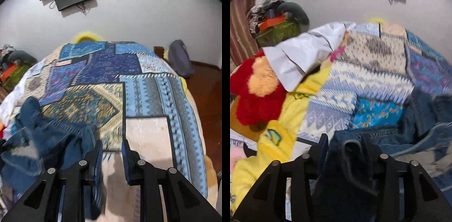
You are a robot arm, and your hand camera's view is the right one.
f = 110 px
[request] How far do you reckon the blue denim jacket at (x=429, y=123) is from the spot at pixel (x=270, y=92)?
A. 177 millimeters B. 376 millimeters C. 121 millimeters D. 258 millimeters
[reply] B.
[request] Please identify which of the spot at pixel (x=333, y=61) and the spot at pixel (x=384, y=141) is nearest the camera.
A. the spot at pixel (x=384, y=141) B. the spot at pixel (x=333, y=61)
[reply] A.
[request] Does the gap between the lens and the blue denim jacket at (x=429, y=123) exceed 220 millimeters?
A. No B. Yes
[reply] A.
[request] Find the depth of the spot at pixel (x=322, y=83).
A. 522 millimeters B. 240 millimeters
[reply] B.
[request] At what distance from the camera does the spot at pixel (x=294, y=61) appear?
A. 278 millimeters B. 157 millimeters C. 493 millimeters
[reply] A.
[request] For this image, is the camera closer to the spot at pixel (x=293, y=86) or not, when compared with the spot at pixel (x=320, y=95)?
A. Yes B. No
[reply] B.
